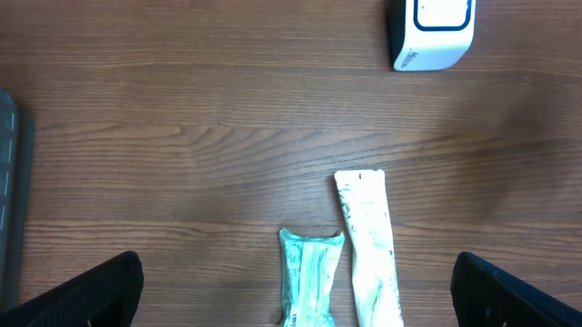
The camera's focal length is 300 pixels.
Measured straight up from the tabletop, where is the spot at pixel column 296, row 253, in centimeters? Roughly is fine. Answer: 3 centimetres
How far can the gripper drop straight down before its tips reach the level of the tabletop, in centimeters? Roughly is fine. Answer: 28 centimetres
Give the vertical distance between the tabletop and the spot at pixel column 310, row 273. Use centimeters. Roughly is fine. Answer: 3 centimetres
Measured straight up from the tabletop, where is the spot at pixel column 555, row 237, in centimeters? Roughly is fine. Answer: 0 centimetres
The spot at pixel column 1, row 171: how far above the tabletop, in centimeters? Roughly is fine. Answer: 4 centimetres
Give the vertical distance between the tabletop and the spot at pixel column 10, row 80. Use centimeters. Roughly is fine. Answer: 0 centimetres
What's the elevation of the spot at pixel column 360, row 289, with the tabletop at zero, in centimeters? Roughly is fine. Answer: 3 centimetres
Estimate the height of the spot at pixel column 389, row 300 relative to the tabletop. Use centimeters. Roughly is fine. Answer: 3 centimetres
